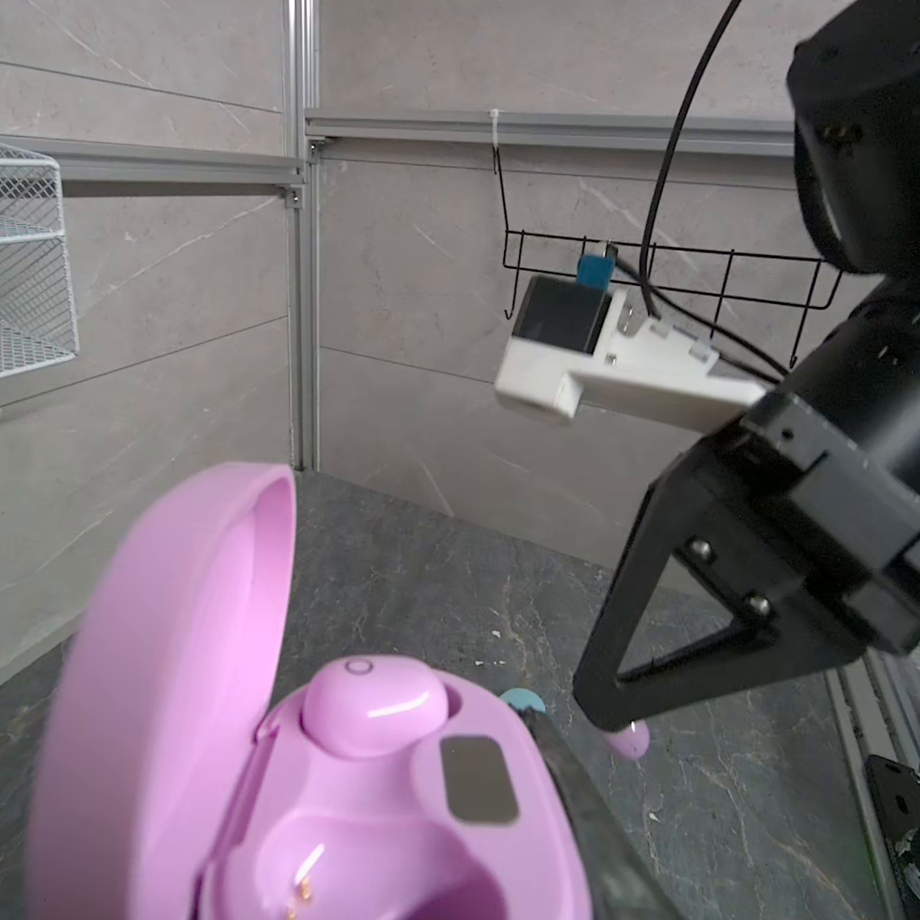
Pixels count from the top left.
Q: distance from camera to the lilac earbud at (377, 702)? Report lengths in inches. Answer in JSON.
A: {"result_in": 3.1}
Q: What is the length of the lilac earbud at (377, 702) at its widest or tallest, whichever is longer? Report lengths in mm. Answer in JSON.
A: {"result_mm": 21}
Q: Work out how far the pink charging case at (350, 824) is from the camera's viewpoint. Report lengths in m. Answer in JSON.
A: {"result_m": 0.066}
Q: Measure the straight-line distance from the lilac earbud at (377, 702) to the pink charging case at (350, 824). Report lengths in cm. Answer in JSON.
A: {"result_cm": 1.5}
